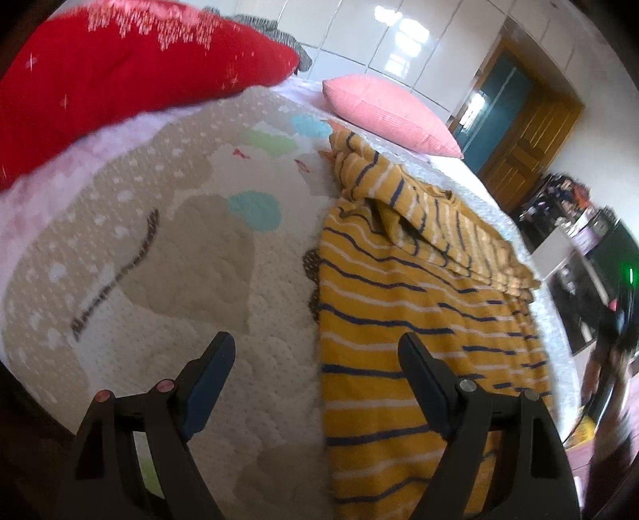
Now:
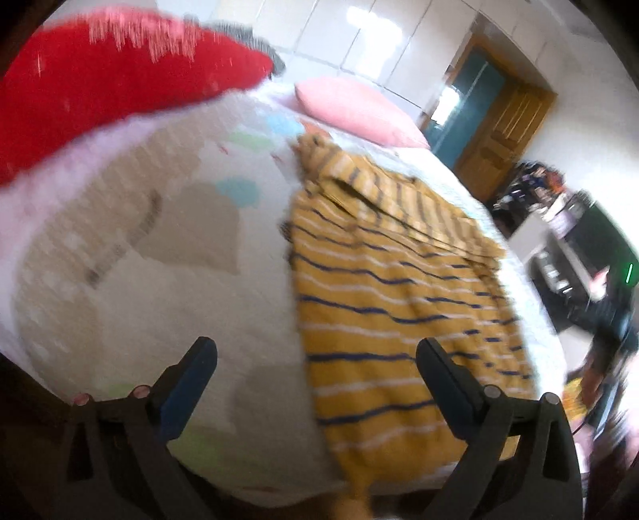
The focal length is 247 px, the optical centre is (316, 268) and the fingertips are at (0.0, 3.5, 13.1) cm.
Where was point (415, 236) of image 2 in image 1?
[454, 268]
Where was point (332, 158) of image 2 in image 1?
[372, 170]
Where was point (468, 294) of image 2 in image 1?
[504, 339]
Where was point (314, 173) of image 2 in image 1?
[349, 186]
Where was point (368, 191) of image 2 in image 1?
[411, 214]
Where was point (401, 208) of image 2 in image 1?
[442, 235]
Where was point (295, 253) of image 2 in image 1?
[321, 297]
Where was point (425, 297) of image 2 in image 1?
[462, 346]
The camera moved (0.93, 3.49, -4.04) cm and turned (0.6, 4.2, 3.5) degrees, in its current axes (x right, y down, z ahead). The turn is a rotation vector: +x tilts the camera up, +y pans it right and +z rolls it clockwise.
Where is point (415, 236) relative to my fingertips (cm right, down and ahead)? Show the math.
In image 1: (454, 268)
Lens distortion: large, but it mostly cancels out here
With the camera's turn undone = (454, 268) rotated by (-0.6, -4.2, -3.5) degrees = (431, 263)
Shift in y = 263 − 236 = 27 px
Pixels from centre = 263 − 268 = -5 px
Depth = (focal length × move down − pixels from centre × move ahead) / shift = (247 × 3.49 − (-5) × (-4.04)) / 27 = (862.03 − 20.2) / 27 = 841.83 / 27 = 31.2 cm
Right of the camera ≈ 13.4 cm
Down from the camera ≈ -4.3 cm
Offset = (right, down, depth) − fingertips = (13.4, -4.3, 31.2) − (0.0, 3.5, 13.1) = (13.4, -7.8, 18.1) cm
Between the fingers? no
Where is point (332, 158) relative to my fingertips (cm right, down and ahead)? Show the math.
In image 1: (372, 170)
Lens distortion: too large to triangulate
Estimated depth ≈ 29.6 cm
Right of the camera ≈ 2.1 cm
Down from the camera ≈ -14.2 cm
Offset = (right, down, depth) − fingertips = (2.1, -14.2, 29.6) − (0.0, 3.5, 13.1) = (2.1, -17.7, 16.5) cm
Between the fingers? no
